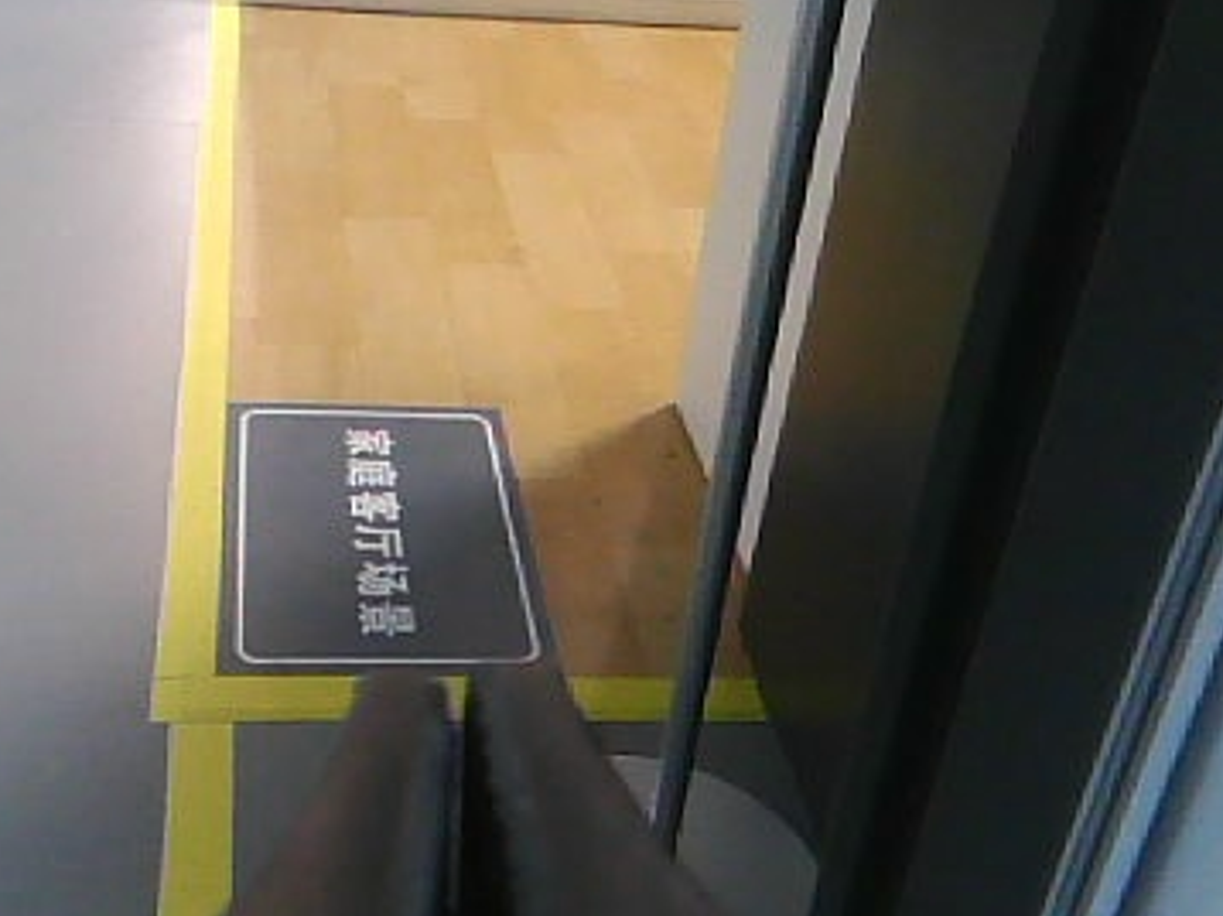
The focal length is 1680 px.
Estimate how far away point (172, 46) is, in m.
2.916
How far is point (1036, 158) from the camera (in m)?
0.401
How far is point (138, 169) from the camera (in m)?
2.477
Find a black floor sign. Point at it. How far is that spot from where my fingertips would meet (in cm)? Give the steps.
Where the fingertips would meet: at (456, 747), depth ≈ 12.0 cm
Black floor sign: at (380, 541), depth ≈ 171.0 cm
Ahead = object depth − fingertip depth = 171.0 − 12.0 = 159.0 cm
Right of the fingertips ≈ -7.3 cm
Down from the fingertips ≈ 18.7 cm
Total distance = √(ahead² + right² + down²) = √(159.0² + (-7.3)² + 18.7²) = 160.3 cm
